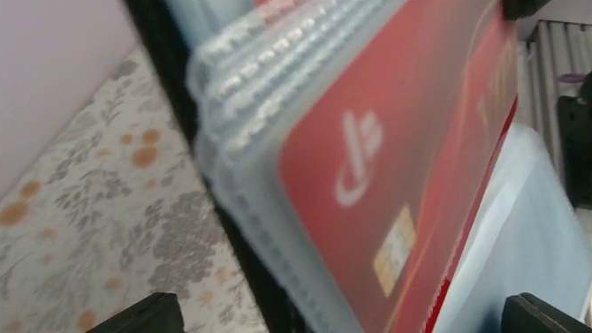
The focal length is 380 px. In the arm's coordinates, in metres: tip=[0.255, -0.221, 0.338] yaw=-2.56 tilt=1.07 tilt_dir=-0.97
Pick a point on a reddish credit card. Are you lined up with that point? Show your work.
Reddish credit card: at (390, 146)
Spot straight below the gripper: (342, 314)
Offset right in the picture ≈ 0.010 m
Offset up in the picture ≈ 0.008 m
Picture right, in the arm's axes = (cos(yaw), sin(yaw)) = (cos(-2.56), sin(-2.56)) = (-0.836, -0.549)
Picture up, in the arm's axes = (-sin(yaw), cos(yaw)) = (0.549, -0.836)
Move = offset right × picture right + offset up × picture up = 0.010 × (-0.836, -0.549) + 0.008 × (0.549, -0.836) = (-0.004, -0.012) m
Target = tip + move = (0.255, -0.221) + (-0.004, -0.012) = (0.251, -0.233) m
Length of the move = √((-0.004)² + (-0.012)²) = 0.013 m
Lined up (within 0.02 m)? 0.013 < 0.02, so yes
